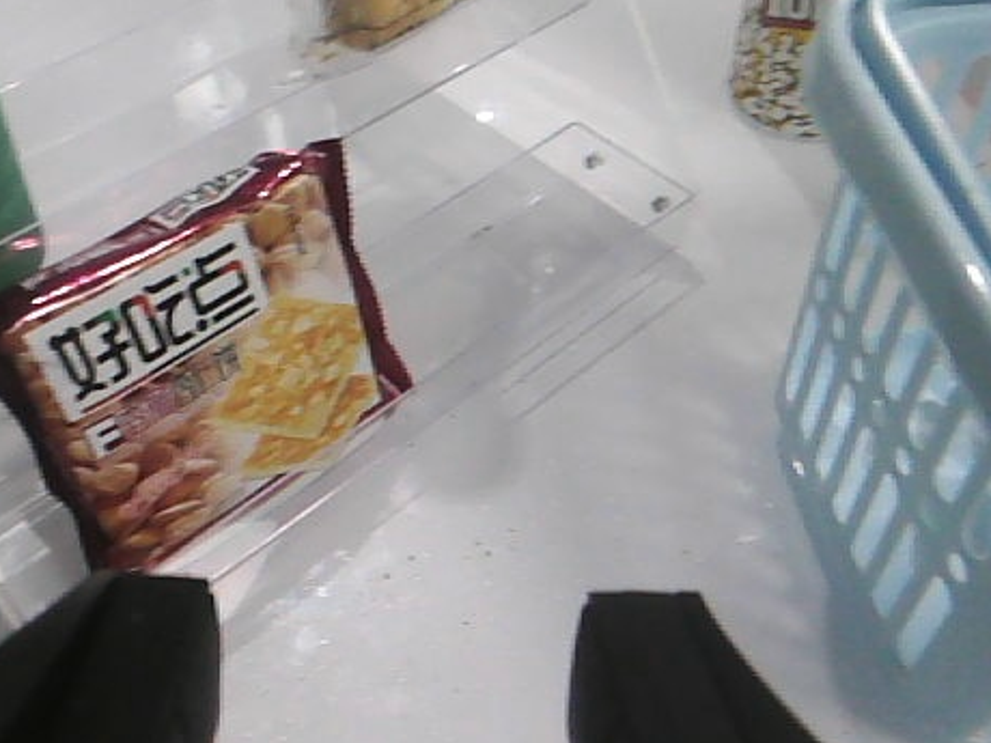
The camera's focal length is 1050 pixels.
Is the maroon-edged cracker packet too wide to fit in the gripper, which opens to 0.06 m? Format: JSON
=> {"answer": true}
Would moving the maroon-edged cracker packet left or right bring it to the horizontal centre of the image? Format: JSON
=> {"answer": "right"}
